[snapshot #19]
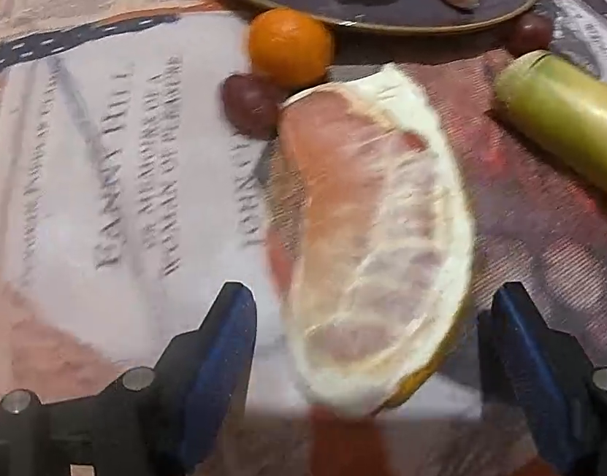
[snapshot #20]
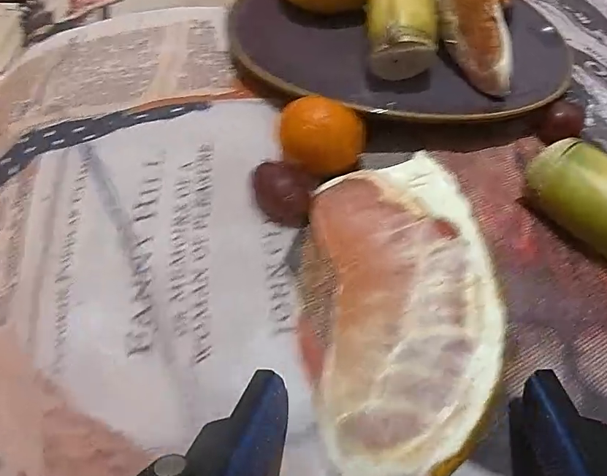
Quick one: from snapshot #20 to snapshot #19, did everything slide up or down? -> Up.
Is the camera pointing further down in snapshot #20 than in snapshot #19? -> No.
